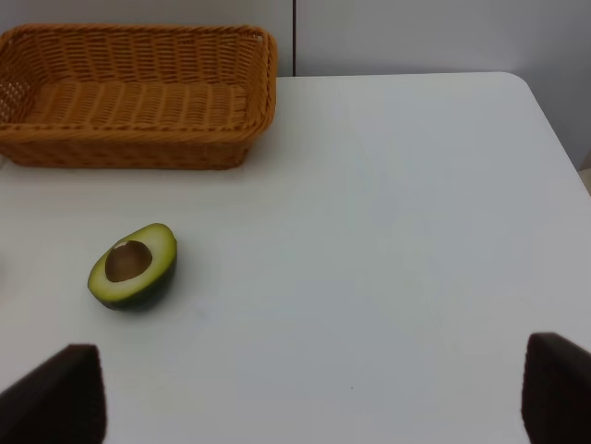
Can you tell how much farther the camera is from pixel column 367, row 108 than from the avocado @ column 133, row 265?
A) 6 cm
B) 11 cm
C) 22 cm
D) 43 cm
C) 22 cm
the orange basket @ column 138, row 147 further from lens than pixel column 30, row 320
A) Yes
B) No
A) Yes
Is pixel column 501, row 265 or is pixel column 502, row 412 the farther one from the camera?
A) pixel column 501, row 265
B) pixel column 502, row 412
A) pixel column 501, row 265
